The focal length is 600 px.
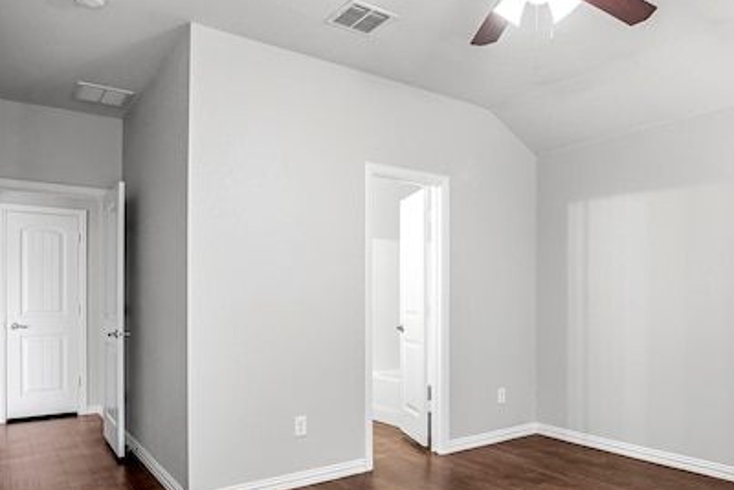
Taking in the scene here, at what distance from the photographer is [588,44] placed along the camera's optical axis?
357 cm

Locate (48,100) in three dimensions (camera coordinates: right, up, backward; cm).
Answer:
(-243, 110, -500)

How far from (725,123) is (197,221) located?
3.38 metres

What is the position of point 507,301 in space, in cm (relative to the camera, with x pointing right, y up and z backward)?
(116, -47, -482)

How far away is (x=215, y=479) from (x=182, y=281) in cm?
115

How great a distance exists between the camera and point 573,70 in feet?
12.8

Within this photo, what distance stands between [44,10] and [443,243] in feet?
9.12

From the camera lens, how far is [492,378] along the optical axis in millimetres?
4670

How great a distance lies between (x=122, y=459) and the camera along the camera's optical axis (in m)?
4.45

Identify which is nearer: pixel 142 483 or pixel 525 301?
pixel 142 483

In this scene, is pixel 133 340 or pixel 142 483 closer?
pixel 142 483

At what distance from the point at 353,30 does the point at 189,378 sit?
7.14ft

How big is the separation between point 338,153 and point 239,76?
76cm

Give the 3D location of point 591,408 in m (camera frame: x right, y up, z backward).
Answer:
(1.77, -1.29, -4.49)

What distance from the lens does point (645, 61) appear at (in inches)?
143

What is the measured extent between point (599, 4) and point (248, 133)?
83.1 inches

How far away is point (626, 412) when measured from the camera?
4243mm

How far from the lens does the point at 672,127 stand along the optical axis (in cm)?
410

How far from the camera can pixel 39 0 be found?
3.40 metres

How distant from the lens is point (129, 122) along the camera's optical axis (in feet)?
17.0

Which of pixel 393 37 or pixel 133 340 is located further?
pixel 133 340
